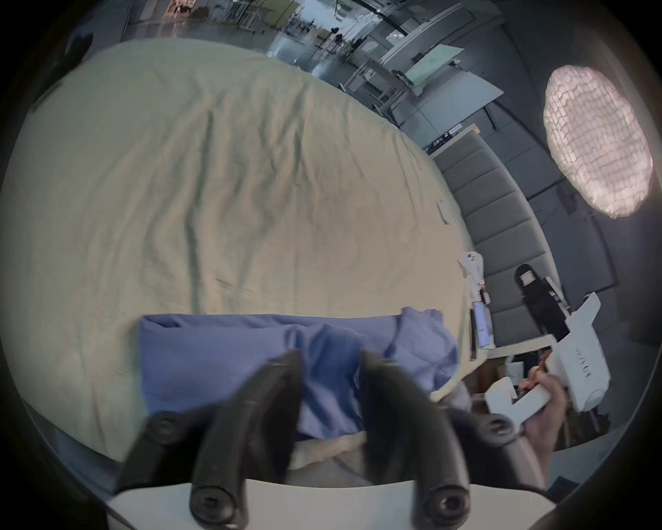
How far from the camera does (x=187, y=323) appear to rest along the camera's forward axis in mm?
139

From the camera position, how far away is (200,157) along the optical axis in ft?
0.645

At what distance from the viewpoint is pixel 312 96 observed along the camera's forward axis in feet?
1.474

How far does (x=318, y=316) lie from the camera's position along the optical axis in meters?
0.226

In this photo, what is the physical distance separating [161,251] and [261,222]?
0.121m

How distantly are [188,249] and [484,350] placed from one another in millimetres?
830

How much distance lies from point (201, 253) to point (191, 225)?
0.114 ft

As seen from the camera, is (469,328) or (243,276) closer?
(243,276)

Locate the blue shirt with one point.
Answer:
(250,352)

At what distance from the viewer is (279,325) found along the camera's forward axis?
190 mm

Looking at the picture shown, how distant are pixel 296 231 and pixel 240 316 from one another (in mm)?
128

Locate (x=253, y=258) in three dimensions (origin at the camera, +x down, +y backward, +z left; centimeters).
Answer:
(-0.8, -20.5, 8.5)

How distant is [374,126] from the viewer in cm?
62.9

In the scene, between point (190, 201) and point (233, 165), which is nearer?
point (190, 201)

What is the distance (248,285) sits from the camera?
0.191m

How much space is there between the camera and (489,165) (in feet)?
2.291

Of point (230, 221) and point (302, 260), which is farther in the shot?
point (302, 260)

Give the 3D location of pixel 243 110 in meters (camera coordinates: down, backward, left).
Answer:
(-0.289, -0.267, 0.164)
